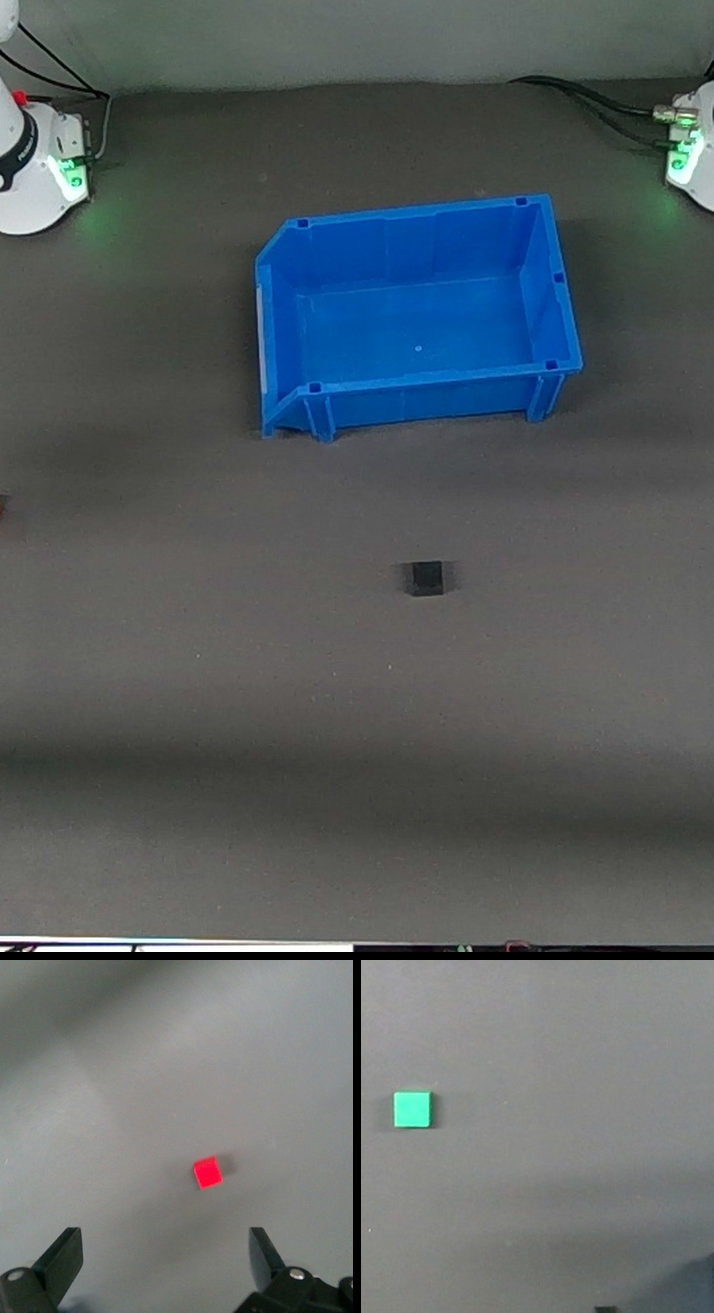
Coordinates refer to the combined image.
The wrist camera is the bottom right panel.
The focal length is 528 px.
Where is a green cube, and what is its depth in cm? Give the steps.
Pixel: (410, 1107)
Edges: (392, 1109), (432, 1109)
Span in pixels = 432 - 392 = 40 px
Physical span ≈ 4.2 cm
Distance from the camera = focal length · physical span / span in pixels = 528 · 4.2 / 40 = 55.4 cm
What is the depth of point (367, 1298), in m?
0.617
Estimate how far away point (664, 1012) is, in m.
0.561
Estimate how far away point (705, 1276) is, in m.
0.612
